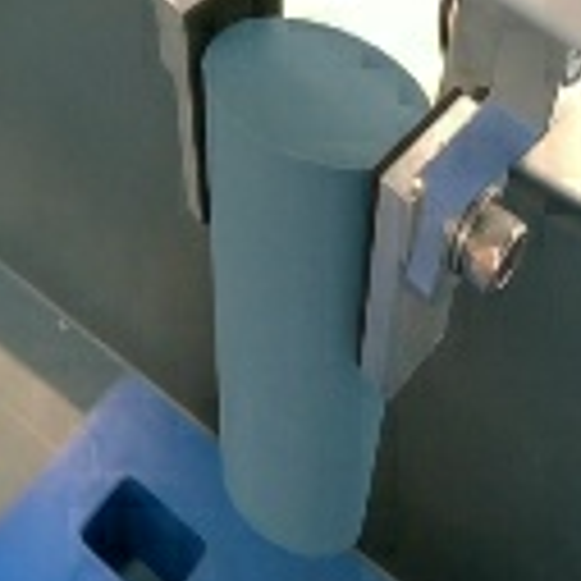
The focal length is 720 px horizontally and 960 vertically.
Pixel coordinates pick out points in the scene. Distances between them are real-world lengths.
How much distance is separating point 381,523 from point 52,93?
0.706 feet

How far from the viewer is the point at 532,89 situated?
4.02 inches

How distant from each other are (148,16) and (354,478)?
19.0 centimetres

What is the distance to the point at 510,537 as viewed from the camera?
29.0 cm

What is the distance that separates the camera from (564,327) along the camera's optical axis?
0.260m

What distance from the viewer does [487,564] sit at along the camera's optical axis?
29.8 centimetres

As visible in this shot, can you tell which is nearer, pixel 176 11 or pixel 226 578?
pixel 176 11

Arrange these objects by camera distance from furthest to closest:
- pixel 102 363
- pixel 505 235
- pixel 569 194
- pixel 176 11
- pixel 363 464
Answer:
1. pixel 102 363
2. pixel 569 194
3. pixel 363 464
4. pixel 176 11
5. pixel 505 235

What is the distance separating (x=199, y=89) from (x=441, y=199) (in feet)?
0.169

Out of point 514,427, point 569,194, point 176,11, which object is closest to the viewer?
point 176,11

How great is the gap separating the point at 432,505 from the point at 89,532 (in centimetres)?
14.4

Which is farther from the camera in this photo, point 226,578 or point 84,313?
point 84,313

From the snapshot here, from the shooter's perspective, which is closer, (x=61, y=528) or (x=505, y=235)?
(x=505, y=235)

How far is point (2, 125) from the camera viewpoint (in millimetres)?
370

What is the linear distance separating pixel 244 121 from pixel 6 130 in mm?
286

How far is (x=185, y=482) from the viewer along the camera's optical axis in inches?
11.09

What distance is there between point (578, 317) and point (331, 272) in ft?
0.519

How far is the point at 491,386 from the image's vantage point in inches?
11.00

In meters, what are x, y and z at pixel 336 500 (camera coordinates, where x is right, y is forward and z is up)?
(0.011, 0.170, -0.038)

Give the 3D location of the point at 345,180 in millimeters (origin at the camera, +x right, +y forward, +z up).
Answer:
(9, 119, 13)

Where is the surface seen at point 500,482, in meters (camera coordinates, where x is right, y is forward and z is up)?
(0.085, 0.286, -0.059)

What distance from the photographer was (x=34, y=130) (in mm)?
358

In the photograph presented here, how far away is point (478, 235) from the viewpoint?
0.110 meters
